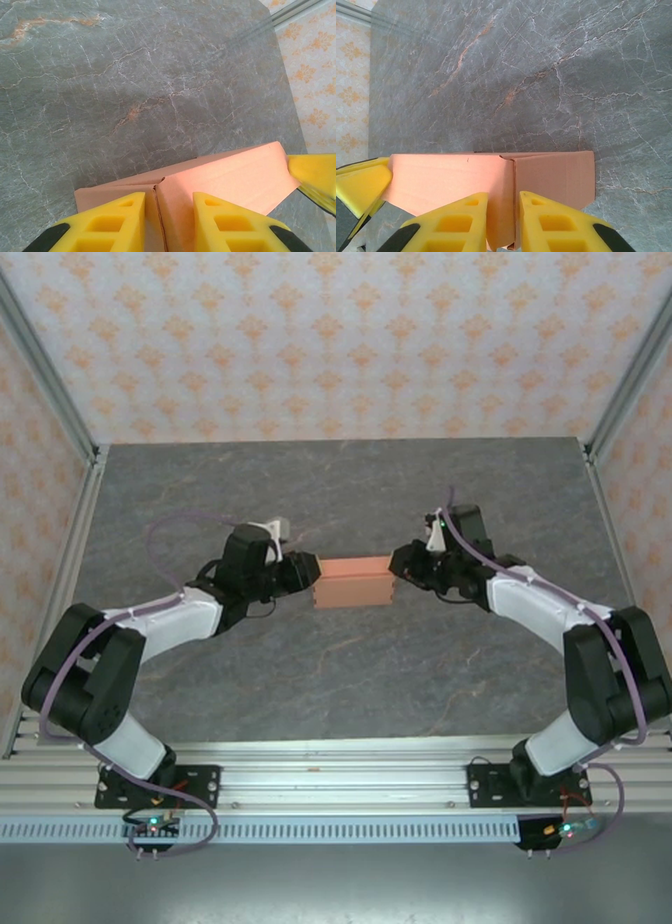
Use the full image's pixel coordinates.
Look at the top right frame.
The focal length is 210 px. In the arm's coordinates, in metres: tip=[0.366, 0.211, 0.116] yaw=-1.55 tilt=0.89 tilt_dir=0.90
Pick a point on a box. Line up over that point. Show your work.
Box: at (441, 175)
Where the gripper would land: (506, 201)
Offset right in the image ≈ -0.053 m
Offset up in the image ≈ 0.005 m
Image right, in the arm's axes = (cos(yaw), sin(yaw)) = (cos(-1.55), sin(-1.55)) = (0.021, -1.000)
Image up, in the arm's axes = (-sin(yaw), cos(yaw)) = (1.000, 0.021)
Move = offset right * image right + offset up * image up = -0.053 * (0.021, -1.000) + 0.005 * (1.000, 0.021) = (0.004, 0.053) m
Goal = tip + move = (0.366, 0.211) + (0.004, 0.053) = (0.370, 0.264) m
Distance to move = sqrt(0.004^2 + 0.053^2) = 0.053 m
Already lined up (within 0.02 m)? 0.053 >= 0.02, so no
